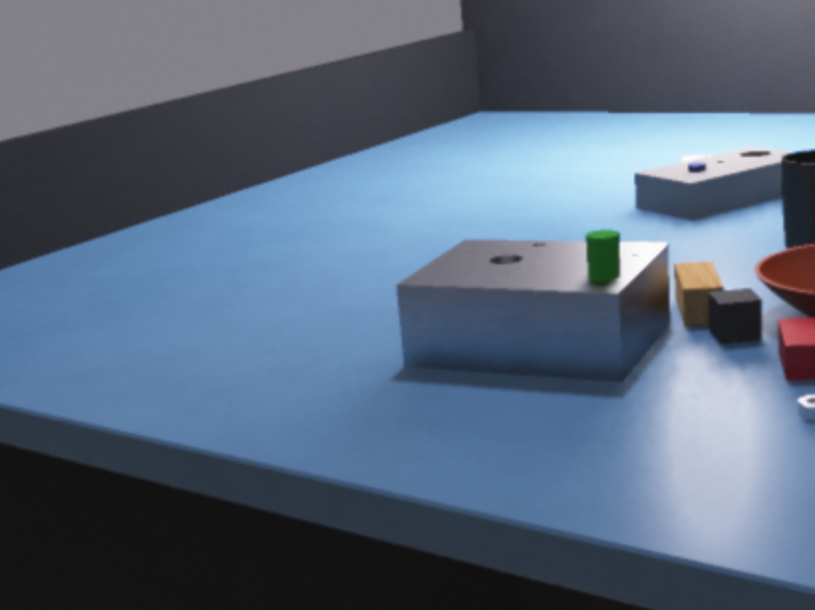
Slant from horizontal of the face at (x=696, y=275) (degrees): 0
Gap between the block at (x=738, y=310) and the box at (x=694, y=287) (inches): 0.4
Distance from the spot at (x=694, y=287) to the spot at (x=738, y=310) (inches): 1.8
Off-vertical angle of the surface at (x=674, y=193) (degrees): 0
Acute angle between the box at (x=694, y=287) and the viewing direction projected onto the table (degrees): 7
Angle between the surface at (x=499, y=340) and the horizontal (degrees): 90
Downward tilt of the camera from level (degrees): 17
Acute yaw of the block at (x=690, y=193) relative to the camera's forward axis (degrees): 62
